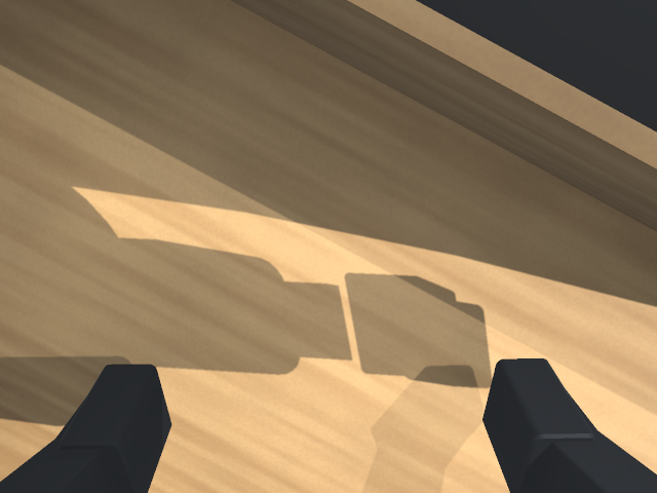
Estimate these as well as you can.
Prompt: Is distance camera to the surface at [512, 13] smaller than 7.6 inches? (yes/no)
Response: yes

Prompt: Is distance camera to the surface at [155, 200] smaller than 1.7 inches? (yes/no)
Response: no

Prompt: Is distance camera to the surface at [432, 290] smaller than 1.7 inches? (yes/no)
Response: no

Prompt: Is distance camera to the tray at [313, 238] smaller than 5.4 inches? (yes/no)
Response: yes

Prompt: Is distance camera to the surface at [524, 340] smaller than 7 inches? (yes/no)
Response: yes

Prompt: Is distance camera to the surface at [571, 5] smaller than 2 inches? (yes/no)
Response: no

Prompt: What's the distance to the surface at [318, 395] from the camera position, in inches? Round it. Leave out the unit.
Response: 4

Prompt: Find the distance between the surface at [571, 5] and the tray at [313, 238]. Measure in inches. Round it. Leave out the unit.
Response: 3

